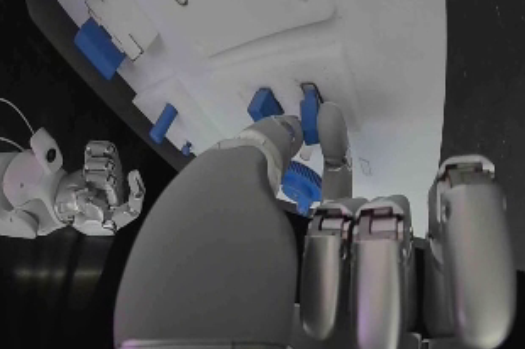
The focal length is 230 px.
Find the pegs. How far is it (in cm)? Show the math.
Pixel: (265, 100)
Endpoints: (248, 112), (276, 98)
Size in pixels = √((276 - 248)² + (112 - 98)²) = 31 px
Actual size ≈ 2.1 cm
Distance from the camera = focal length × actual size / size in pixels = 230 × 2.1 / 31 = 15.6 cm
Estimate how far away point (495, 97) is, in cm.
9.5
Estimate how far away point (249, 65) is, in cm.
14.3
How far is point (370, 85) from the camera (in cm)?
12.3
